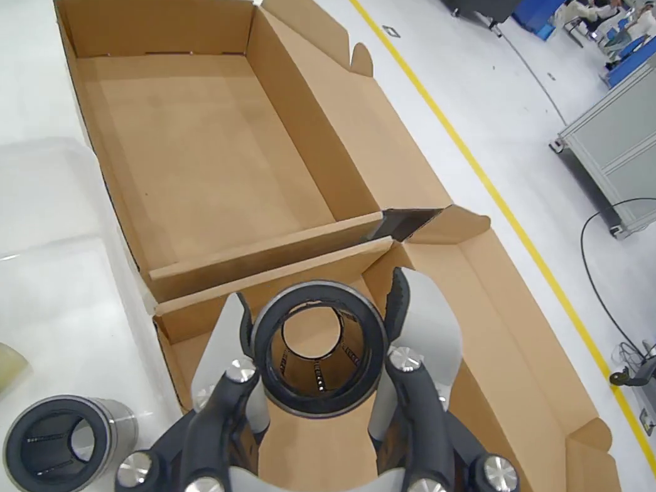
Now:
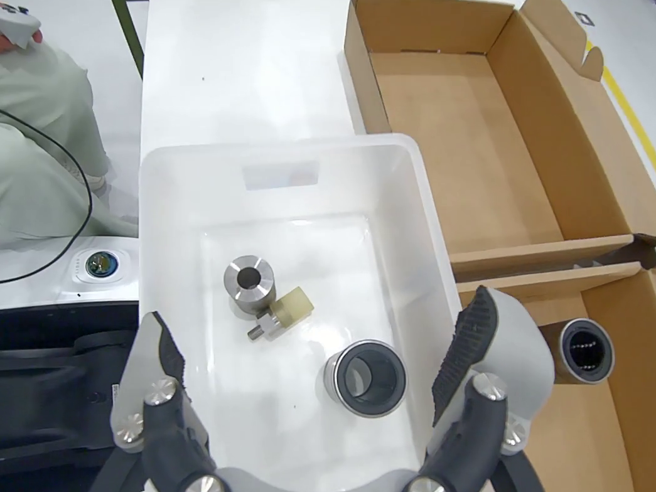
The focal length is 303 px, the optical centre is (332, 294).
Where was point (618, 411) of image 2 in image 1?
hidden
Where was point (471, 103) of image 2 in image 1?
[229, 103]
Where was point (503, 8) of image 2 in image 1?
[242, 3]
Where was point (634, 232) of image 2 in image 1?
[384, 208]
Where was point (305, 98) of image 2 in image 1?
[19, 113]
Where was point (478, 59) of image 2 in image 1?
[237, 59]
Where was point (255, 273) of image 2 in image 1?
out of view
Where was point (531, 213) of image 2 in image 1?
[303, 205]
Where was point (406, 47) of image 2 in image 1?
[148, 48]
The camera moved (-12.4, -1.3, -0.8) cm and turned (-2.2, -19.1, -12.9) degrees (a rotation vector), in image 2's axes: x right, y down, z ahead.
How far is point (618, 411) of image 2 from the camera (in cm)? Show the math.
Match in image 1: hidden, so can't triangulate
Estimated depth ~ 28.3 cm
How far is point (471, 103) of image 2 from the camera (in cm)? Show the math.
Match in image 1: (229, 103)
Lens distortion: too large to triangulate
Estimated depth ~ 37.1 cm
